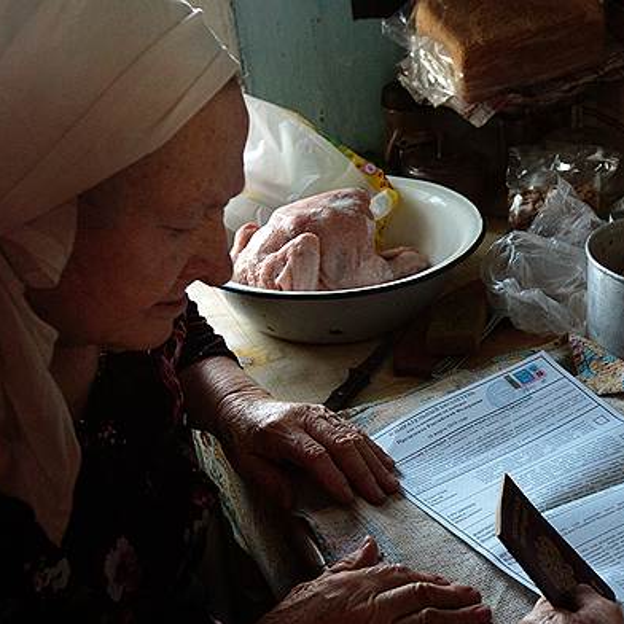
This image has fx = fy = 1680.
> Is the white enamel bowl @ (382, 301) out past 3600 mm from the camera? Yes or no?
no
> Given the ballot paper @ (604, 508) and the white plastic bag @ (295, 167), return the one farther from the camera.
white plastic bag
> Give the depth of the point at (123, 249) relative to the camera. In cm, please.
129.4
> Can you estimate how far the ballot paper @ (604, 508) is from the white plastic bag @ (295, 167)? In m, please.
0.625
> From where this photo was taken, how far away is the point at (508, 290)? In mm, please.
1710
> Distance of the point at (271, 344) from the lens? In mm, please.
1722
